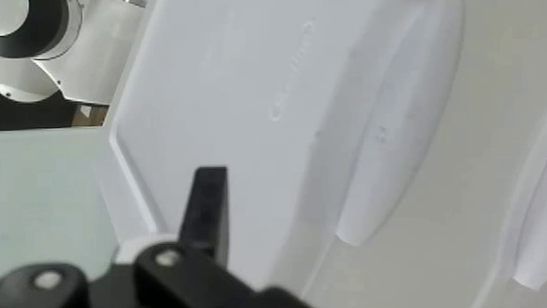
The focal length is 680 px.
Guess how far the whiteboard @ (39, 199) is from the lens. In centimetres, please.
Approx. 63.5cm.
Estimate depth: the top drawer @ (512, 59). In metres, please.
Approx. 0.233m.
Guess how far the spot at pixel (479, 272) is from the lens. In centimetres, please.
Approx. 25.6cm.
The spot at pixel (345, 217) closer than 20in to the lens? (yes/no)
Yes.
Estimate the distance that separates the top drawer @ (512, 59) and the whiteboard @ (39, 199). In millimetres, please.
Approx. 505mm.
